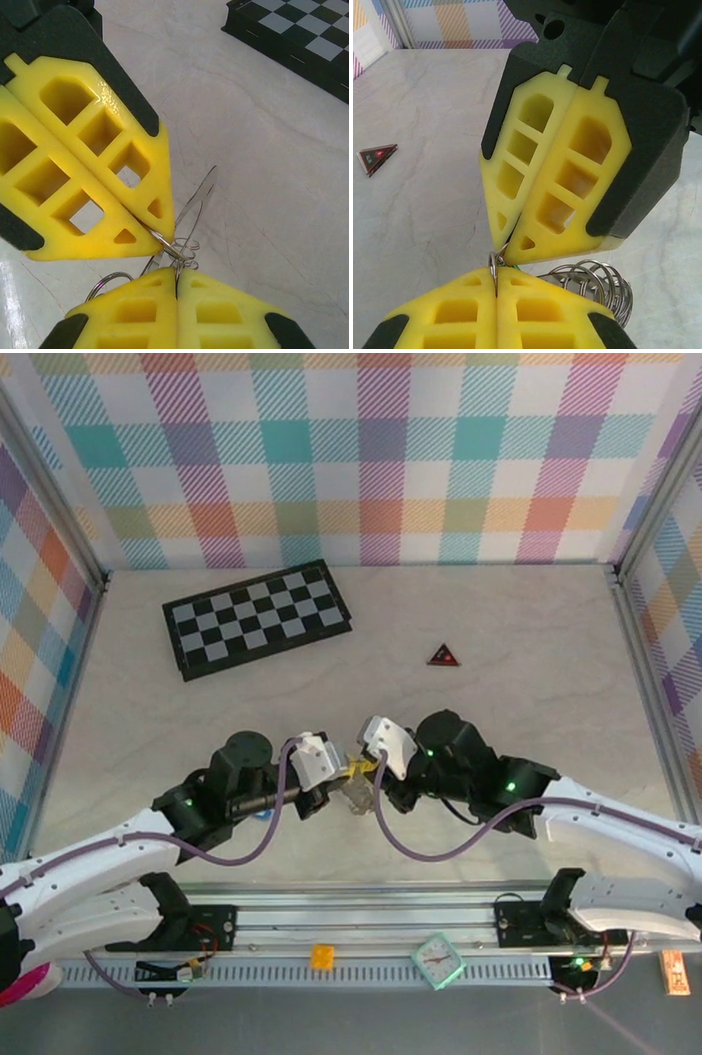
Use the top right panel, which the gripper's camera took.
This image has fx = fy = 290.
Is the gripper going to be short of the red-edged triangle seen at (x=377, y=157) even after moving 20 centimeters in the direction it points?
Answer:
Yes.
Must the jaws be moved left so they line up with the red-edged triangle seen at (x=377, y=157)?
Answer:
Yes.
